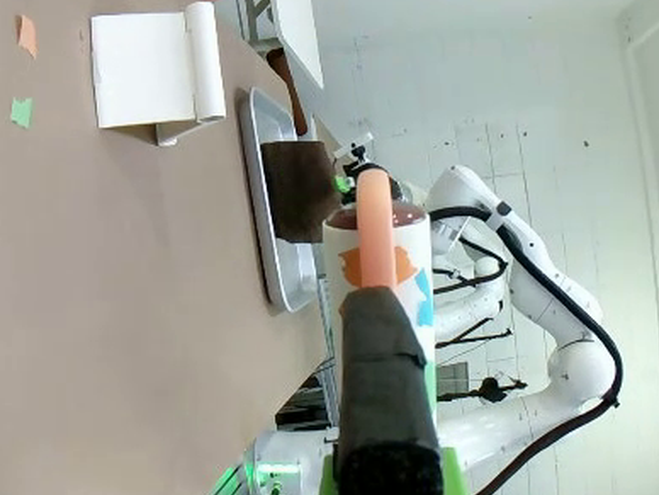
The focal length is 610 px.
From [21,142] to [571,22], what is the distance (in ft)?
13.951

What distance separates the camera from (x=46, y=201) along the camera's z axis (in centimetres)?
39.9

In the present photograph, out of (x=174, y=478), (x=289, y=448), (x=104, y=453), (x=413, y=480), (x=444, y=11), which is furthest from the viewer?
(x=444, y=11)

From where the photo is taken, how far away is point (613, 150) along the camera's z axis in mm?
3811

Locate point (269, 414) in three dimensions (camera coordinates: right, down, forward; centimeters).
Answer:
(-8.8, 23.4, 84.3)

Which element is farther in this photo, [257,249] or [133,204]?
[257,249]

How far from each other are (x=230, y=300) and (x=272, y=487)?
502 millimetres

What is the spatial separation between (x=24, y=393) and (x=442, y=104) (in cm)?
397.2

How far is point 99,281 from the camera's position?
0.455 metres

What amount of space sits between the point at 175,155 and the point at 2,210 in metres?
0.309

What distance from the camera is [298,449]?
1.129 metres

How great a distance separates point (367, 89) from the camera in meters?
4.160

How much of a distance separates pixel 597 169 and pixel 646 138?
41.1 cm

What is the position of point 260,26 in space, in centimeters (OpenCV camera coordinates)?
(-20.2, -63.7, 168.9)

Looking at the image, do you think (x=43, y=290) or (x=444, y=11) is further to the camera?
(x=444, y=11)

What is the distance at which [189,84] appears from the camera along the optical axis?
20.46 inches

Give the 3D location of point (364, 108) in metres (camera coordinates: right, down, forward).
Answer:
(0.229, -0.967, 4.169)

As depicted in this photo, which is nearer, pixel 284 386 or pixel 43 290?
pixel 43 290

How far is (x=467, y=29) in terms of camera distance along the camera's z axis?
401.6 cm

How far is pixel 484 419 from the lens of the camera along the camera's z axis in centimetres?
101.0

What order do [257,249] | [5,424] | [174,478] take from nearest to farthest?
[5,424]
[174,478]
[257,249]

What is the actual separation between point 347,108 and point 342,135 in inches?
7.65

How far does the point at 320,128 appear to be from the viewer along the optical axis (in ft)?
8.587
